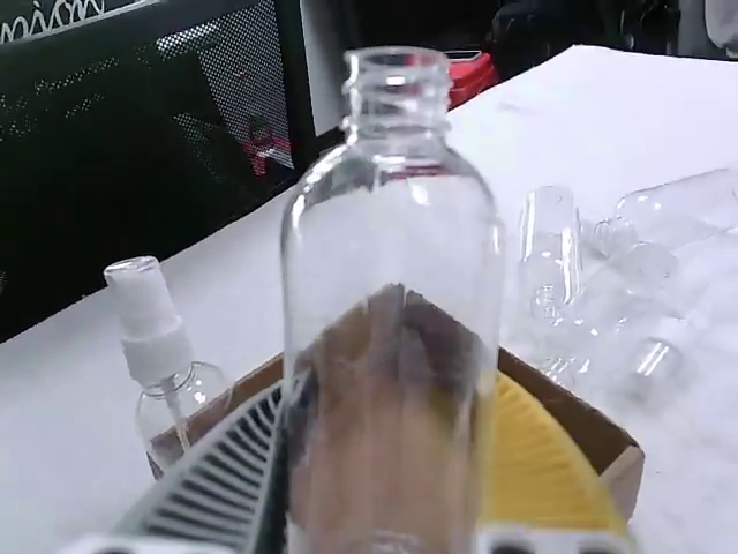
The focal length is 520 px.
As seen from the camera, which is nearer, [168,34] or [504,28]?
[168,34]

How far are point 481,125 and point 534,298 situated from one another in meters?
0.266

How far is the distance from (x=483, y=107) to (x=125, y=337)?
19.24 inches

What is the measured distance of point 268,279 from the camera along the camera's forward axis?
405 mm

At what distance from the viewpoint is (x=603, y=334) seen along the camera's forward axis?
301mm

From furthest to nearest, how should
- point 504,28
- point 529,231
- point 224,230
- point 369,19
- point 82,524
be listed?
point 369,19 → point 504,28 → point 224,230 → point 529,231 → point 82,524

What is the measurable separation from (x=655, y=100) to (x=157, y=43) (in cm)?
46.5

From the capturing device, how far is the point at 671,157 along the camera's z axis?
0.427 m

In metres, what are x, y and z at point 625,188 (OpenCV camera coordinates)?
(0.199, -0.069, 0.407)

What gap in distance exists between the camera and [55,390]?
35.5 centimetres

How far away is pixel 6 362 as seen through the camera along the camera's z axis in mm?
396

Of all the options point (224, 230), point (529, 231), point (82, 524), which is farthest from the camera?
point (224, 230)

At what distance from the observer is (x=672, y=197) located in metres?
0.382

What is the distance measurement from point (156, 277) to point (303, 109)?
469 mm

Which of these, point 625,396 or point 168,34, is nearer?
point 625,396

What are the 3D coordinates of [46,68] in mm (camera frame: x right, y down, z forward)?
(-256, -166, 412)

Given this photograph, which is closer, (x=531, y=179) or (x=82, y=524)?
(x=82, y=524)

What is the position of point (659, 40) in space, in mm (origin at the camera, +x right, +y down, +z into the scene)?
(700, -573, 1260)

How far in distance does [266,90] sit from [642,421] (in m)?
0.472

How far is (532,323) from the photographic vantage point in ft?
1.042

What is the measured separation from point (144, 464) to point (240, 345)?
9.3cm

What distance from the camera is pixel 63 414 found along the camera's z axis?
1.098 ft

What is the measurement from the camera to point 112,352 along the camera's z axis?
37.5cm
